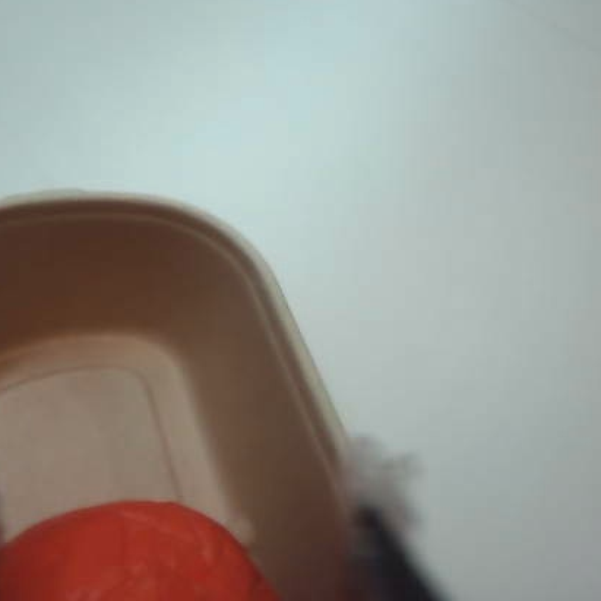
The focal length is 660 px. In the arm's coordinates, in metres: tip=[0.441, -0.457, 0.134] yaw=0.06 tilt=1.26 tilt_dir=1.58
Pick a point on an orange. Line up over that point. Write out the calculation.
Orange: at (123, 559)
Going straight down, the gripper lands at: (151, 572)
Offset right in the image ≈ -0.005 m
Offset up in the image ≈ 0.002 m
Image right, in the arm's axes = (cos(yaw), sin(yaw)) = (cos(0.06), sin(0.06)) = (0.998, 0.060)
Image up, in the arm's axes = (-sin(yaw), cos(yaw)) = (-0.060, 0.998)
Move = offset right × image right + offset up × image up = -0.005 × (0.998, 0.060) + 0.002 × (-0.060, 0.998) = (-0.005, 0.002) m
Target = tip + move = (0.441, -0.457) + (-0.005, 0.002) = (0.436, -0.455) m
Length of the move = √((-0.005)² + 0.002²) = 0.005 m
Lined up before moving (within 0.02 m)? 0.005 < 0.02, so yes
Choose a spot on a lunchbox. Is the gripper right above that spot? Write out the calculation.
Lunchbox: at (59, 209)
Going straight down, the gripper lands at: (151, 572)
Offset right in the image ≈ -0.035 m
Offset up in the image ≈ 0.100 m
Image right, in the arm's axes = (cos(yaw), sin(yaw)) = (cos(0.06), sin(0.06)) = (0.998, 0.060)
Image up, in the arm's axes = (-sin(yaw), cos(yaw)) = (-0.060, 0.998)
Move = offset right × image right + offset up × image up = -0.035 × (0.998, 0.060) + 0.100 × (-0.060, 0.998) = (-0.041, 0.098) m
Target = tip + move = (0.441, -0.457) + (-0.041, 0.098) = (0.400, -0.359) m
Length of the move = √((-0.041)² + 0.098²) = 0.106 m
Lined up (within 0.02 m)? 0.106 ≥ 0.02, so no
